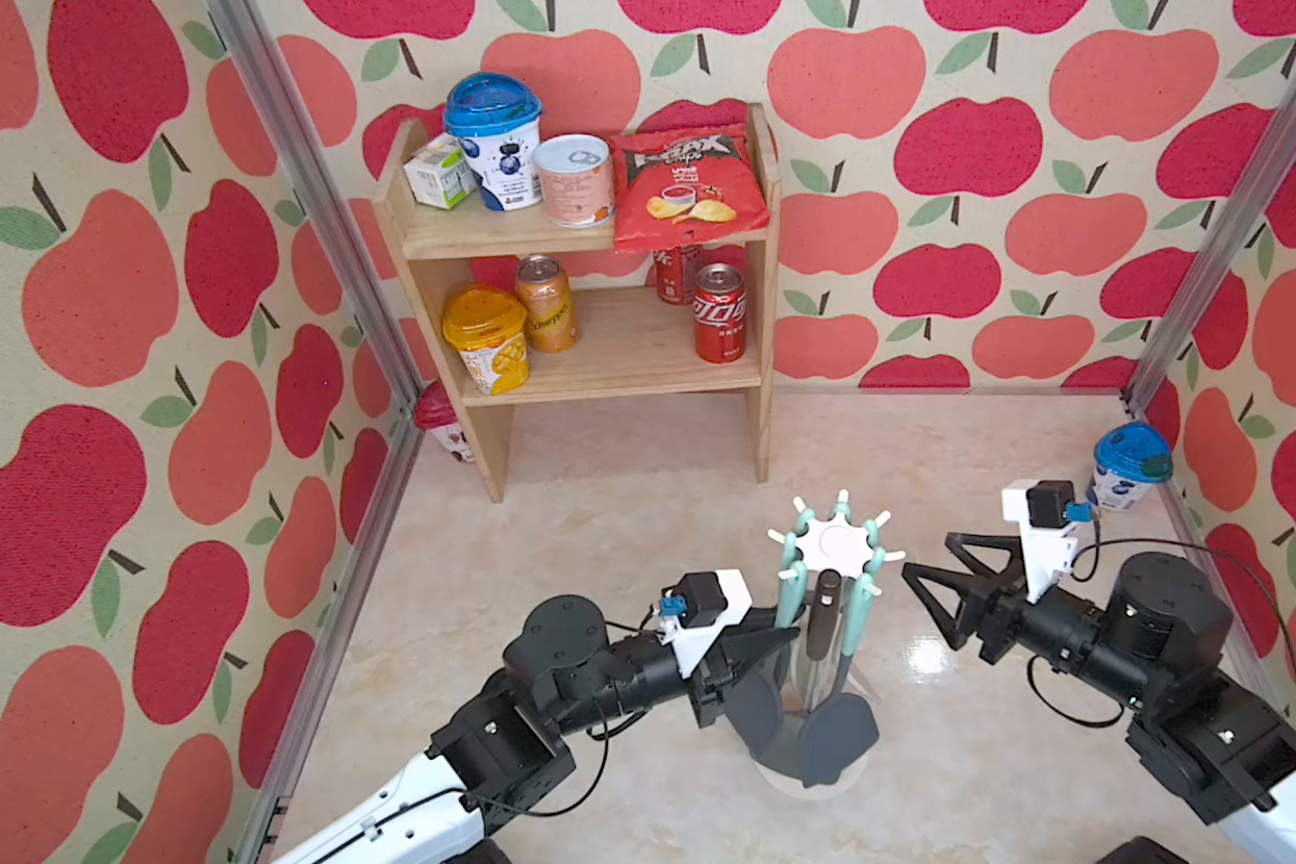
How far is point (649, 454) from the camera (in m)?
1.16
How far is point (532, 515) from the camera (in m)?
1.08
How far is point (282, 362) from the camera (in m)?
0.92
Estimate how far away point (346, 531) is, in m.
1.08
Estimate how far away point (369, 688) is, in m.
0.93
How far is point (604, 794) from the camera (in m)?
0.85
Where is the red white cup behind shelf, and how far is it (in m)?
(434, 412), 1.070 m
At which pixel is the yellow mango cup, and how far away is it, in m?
(493, 354), 0.879 m
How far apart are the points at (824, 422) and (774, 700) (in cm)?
56.3
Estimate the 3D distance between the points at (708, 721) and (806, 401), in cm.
70.5
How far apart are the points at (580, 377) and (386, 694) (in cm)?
45.9
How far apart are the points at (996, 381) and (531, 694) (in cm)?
99.6
